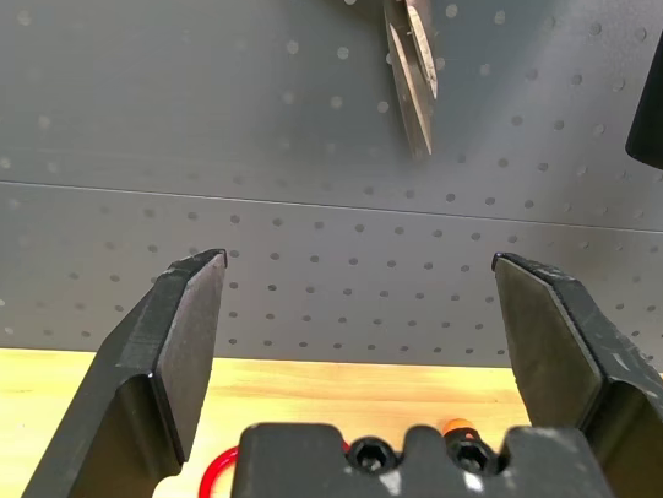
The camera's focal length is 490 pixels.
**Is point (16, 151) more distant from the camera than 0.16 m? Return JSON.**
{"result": true}

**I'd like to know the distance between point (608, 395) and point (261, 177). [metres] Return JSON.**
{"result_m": 0.209}

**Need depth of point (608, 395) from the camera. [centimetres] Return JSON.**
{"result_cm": 7.7}

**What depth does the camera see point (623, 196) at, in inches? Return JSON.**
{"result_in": 11.3}

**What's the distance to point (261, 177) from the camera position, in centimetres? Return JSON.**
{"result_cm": 25.9}

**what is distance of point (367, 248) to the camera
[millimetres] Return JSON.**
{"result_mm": 289}

